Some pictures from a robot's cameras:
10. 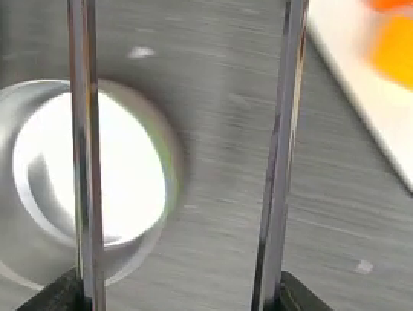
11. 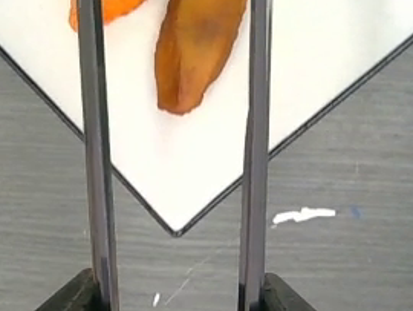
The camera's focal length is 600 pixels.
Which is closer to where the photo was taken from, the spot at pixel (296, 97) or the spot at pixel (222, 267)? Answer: In this photo, of the spot at pixel (296, 97) and the spot at pixel (222, 267), the one closer to the camera is the spot at pixel (296, 97).
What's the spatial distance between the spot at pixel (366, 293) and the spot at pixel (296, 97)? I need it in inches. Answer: A string stretched from the spot at pixel (366, 293) to the spot at pixel (296, 97) would measure 4.7in.
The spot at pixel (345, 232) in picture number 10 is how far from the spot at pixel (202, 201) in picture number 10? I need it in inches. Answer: The estimated distance from the spot at pixel (345, 232) in picture number 10 to the spot at pixel (202, 201) in picture number 10 is 3.4in.
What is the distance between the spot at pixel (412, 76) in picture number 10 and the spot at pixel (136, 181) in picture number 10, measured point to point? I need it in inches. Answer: The estimated distance from the spot at pixel (136, 181) in picture number 10 to the spot at pixel (412, 76) in picture number 10 is 6.5in.
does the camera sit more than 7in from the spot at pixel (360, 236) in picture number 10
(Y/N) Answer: Y
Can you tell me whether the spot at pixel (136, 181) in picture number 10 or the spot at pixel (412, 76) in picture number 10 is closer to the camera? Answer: The nearer to the camera, of the spot at pixel (136, 181) in picture number 10 and the spot at pixel (412, 76) in picture number 10, is the spot at pixel (412, 76) in picture number 10.
